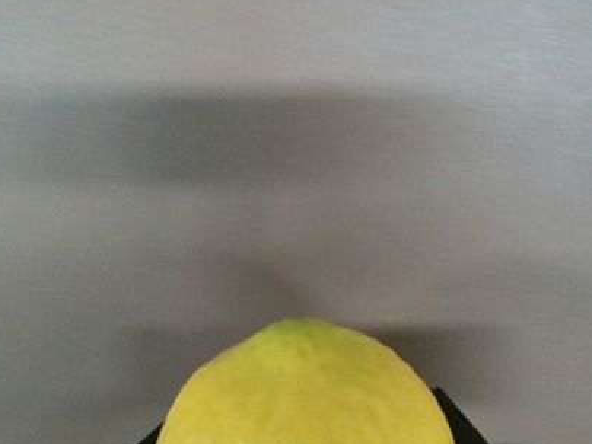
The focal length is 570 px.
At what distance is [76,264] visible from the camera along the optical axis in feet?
0.656

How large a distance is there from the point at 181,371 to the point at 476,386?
4.01 inches

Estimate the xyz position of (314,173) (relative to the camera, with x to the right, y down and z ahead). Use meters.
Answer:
(0.006, -0.015, 0.180)

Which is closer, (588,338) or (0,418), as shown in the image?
(588,338)

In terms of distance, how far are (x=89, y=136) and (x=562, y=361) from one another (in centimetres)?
17.2

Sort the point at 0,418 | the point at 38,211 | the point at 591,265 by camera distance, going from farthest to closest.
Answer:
the point at 0,418
the point at 38,211
the point at 591,265

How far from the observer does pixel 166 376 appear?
205 millimetres

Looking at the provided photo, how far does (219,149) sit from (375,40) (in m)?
0.060

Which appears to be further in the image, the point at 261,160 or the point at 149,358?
the point at 149,358

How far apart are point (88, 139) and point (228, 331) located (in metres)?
0.078

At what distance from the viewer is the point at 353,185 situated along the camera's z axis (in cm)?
18.0

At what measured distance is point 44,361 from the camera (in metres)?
0.211

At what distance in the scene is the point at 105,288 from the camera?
201 millimetres

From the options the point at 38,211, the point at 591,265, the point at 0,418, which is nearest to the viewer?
the point at 591,265

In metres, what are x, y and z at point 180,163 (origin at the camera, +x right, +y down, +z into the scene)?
(-0.037, -0.019, 0.186)

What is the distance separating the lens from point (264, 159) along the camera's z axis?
0.595 ft

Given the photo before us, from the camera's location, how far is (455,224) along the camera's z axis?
0.582 ft

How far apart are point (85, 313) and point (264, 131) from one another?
90mm

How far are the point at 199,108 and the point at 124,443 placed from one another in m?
0.124

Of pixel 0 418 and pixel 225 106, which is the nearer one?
pixel 225 106

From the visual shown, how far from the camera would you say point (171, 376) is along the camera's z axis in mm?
205

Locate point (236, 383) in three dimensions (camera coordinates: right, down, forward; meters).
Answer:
(-0.012, 0.032, 0.117)

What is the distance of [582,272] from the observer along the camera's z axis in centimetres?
17.4
